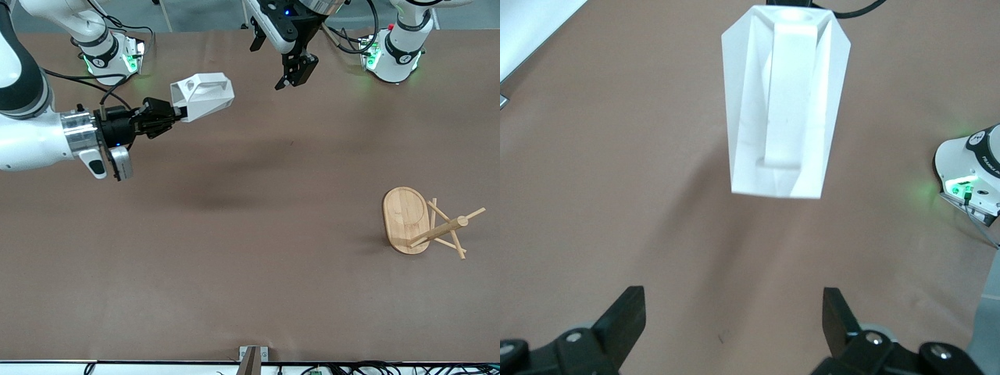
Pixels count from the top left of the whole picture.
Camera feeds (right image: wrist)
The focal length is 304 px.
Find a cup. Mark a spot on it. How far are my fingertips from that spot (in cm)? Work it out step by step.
Where the fingertips would meet: at (733, 305), depth ~ 16.4 cm
Cup: at (785, 102), depth ~ 24.1 cm
Forward = object depth - fingertip depth = 24.1 - 16.4 = 7.7 cm
Right of the fingertips ~ 3.6 cm
Down from the fingertips ~ -13.3 cm
Distance = sqrt(forward**2 + right**2 + down**2) = sqrt(7.7**2 + 3.6**2 + (-13.3)**2) = 15.8 cm
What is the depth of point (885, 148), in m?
0.777
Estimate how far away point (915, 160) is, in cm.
78.7
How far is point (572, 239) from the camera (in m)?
0.600
